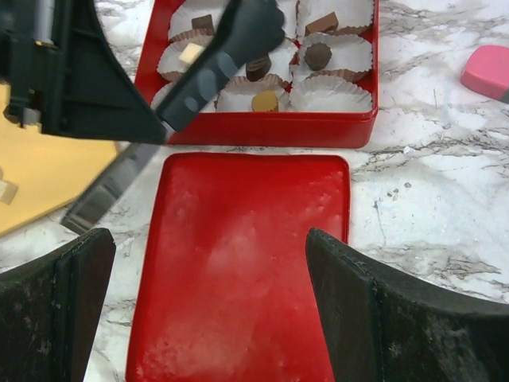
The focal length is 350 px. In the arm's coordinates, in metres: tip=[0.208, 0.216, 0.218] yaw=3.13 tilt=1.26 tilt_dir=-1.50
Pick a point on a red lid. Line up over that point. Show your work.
Red lid: at (226, 328)
Where the gripper would land: (273, 286)
Error right in the image ≈ -0.048 m
Error up in the image ≈ -0.038 m
Image right, in the arm's axes = (cos(yaw), sin(yaw)) = (cos(3.13), sin(3.13)) = (-1.000, 0.012)
Image up, in the arm's axes = (-sin(yaw), cos(yaw)) = (-0.012, -1.000)
Move = error right × image right + error up × image up = -0.048 × (-1.000, 0.012) + (-0.038) × (-0.012, -1.000) = (0.048, 0.037) m
Goal = tip + move = (0.208, 0.216) + (0.048, 0.037) = (0.256, 0.253) m
Length of the move = √(0.048² + 0.037²) = 0.061 m
Already lined up (within 0.02 m)? 0.061 ≥ 0.02, so no
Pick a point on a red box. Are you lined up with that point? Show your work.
Red box: at (340, 130)
Where the gripper would land: (273, 286)
Error right in the image ≈ 0.078 m
Error up in the image ≈ 0.134 m
Image right, in the arm's axes = (cos(yaw), sin(yaw)) = (cos(3.13), sin(3.13)) = (-1.000, 0.012)
Image up, in the arm's axes = (-sin(yaw), cos(yaw)) = (-0.012, -1.000)
Move = error right × image right + error up × image up = 0.078 × (-1.000, 0.012) + 0.134 × (-0.012, -1.000) = (-0.080, -0.133) m
Goal = tip + move = (0.208, 0.216) + (-0.080, -0.133) = (0.128, 0.083) m
Length of the move = √((-0.080)² + (-0.133)²) = 0.155 m
Lined up (within 0.02 m)? 0.155 ≥ 0.02, so no
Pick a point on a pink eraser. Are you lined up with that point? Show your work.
Pink eraser: at (499, 68)
Where the gripper would land: (273, 286)
Error right in the image ≈ 0.229 m
Error up in the image ≈ 0.187 m
Image right, in the arm's axes = (cos(yaw), sin(yaw)) = (cos(3.13), sin(3.13)) = (-1.000, 0.012)
Image up, in the arm's axes = (-sin(yaw), cos(yaw)) = (-0.012, -1.000)
Move = error right × image right + error up × image up = 0.229 × (-1.000, 0.012) + 0.187 × (-0.012, -1.000) = (-0.231, -0.184) m
Goal = tip + move = (0.208, 0.216) + (-0.231, -0.184) = (-0.023, 0.032) m
Length of the move = √((-0.231)² + (-0.184)²) = 0.295 m
Lined up (within 0.02 m)? 0.295 ≥ 0.02, so no
